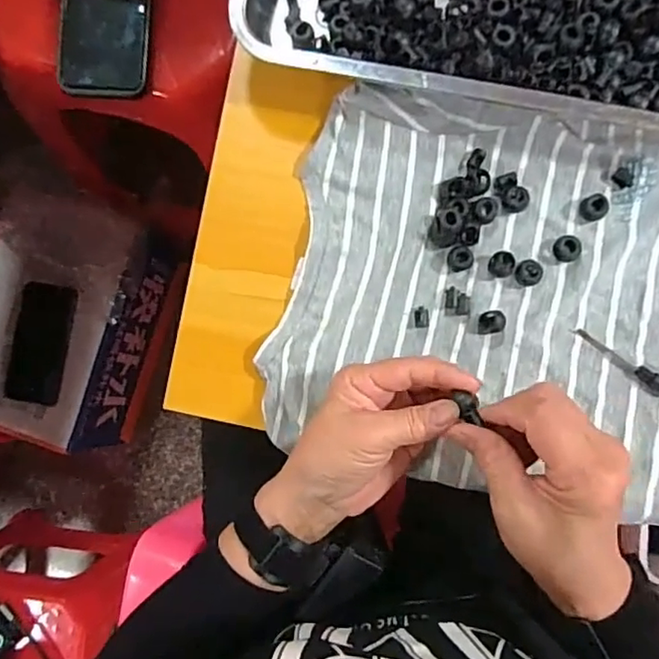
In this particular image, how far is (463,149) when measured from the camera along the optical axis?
0.429 m

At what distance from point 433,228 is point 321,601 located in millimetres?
267

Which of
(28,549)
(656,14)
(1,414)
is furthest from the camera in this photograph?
(28,549)

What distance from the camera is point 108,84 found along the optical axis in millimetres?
527

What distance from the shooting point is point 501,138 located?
43.0 cm

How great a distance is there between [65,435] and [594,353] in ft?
2.202

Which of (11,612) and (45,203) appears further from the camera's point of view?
(45,203)

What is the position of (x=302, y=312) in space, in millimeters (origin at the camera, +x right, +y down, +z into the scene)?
(-20, -10, 423)

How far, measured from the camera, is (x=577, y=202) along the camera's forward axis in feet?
1.391

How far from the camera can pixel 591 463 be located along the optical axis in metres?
0.293

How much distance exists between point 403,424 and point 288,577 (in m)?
0.134

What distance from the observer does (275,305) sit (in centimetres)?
43.5

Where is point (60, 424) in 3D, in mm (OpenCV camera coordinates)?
(-374, 133, 784)

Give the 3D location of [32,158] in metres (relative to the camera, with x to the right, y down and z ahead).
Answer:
(-0.397, -0.224, 0.790)

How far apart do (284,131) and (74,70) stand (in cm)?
21.7

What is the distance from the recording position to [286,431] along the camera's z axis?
1.351 feet

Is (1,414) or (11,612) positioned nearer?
(11,612)

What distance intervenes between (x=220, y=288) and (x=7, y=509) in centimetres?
80.4

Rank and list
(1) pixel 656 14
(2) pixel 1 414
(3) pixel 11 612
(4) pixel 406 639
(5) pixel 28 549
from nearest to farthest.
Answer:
(4) pixel 406 639, (1) pixel 656 14, (3) pixel 11 612, (2) pixel 1 414, (5) pixel 28 549

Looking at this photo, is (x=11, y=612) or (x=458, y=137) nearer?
(x=458, y=137)

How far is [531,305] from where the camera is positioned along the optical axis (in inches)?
16.41

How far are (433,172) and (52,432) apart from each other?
0.629m

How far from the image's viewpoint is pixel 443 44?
408 millimetres
